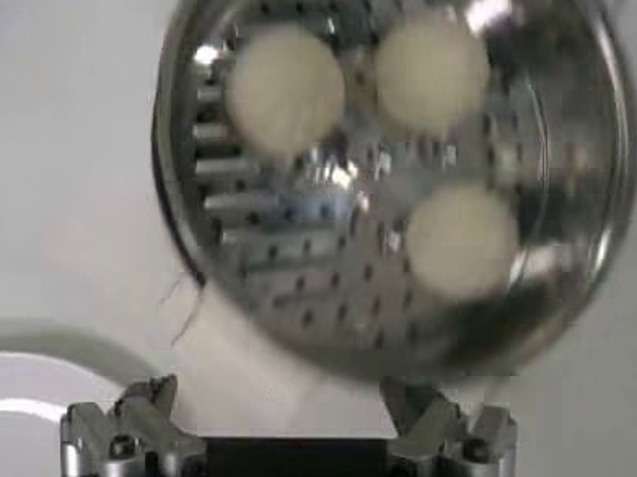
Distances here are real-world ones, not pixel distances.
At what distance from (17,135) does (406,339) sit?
352 mm

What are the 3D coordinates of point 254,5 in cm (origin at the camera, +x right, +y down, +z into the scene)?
(-4.0, -14.4, 33.9)

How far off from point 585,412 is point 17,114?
2.049 feet

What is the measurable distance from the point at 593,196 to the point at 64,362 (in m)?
0.403

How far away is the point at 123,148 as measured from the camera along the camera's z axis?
0.457 meters

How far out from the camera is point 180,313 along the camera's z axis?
464 millimetres

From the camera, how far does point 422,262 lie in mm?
374

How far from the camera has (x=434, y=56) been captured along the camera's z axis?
0.362 meters

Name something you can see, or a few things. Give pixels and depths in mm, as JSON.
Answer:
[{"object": "basket", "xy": [541, 287], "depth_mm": 386}]

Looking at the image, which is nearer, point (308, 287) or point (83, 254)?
point (308, 287)

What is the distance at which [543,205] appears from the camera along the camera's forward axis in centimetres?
40.8

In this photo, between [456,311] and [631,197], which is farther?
[456,311]

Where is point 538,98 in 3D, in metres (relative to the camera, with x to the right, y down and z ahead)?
(0.151, -0.097, 0.402)

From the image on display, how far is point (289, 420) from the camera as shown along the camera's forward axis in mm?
489

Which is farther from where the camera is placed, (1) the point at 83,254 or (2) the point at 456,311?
(1) the point at 83,254

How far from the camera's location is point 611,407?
1.976ft

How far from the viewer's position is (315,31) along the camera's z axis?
14.20 inches

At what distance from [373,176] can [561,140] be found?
13.5cm
